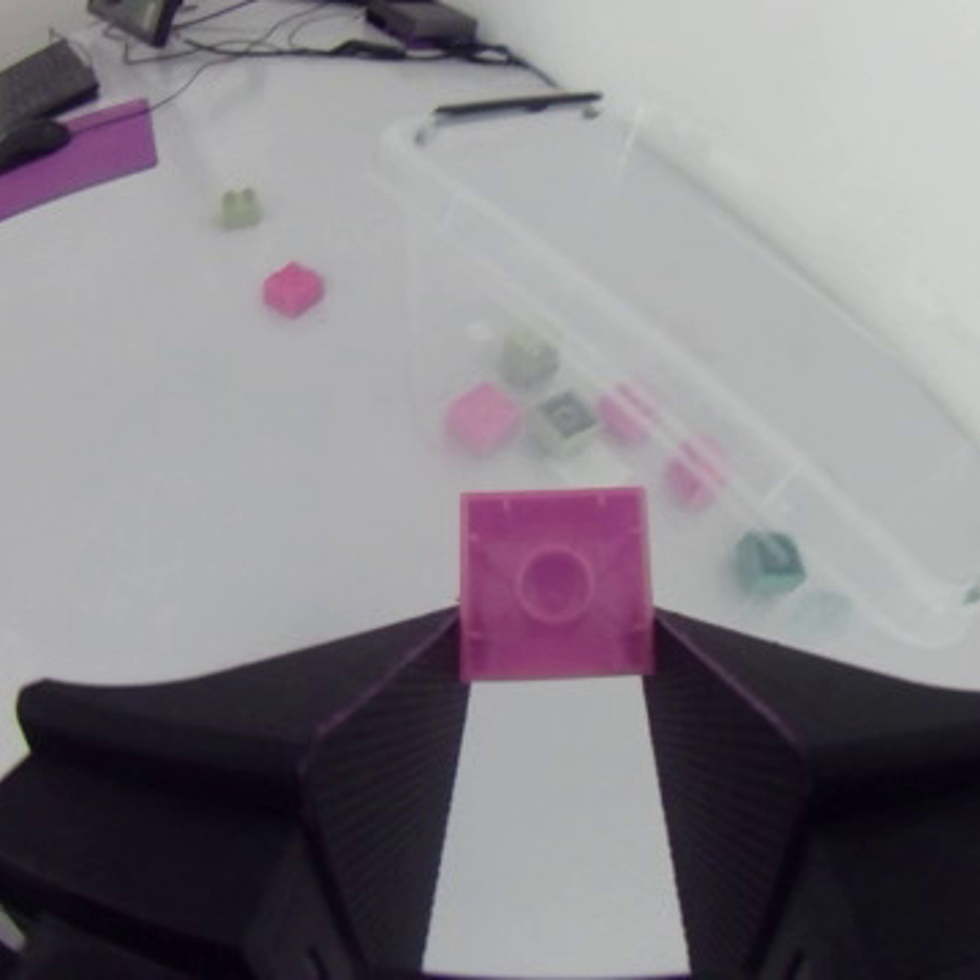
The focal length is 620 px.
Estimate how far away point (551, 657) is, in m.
0.091
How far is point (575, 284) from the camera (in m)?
0.183
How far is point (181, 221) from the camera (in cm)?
43.0
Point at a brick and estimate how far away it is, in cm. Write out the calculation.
Location: (556, 578)
Endpoints: (461, 583), (649, 583)
Span in pixels = 649 - 461 = 188 px
Actual span ≈ 3.0 cm
Depth = focal length · actual span / span in pixels = 620 · 3.0 / 188 = 9.9 cm
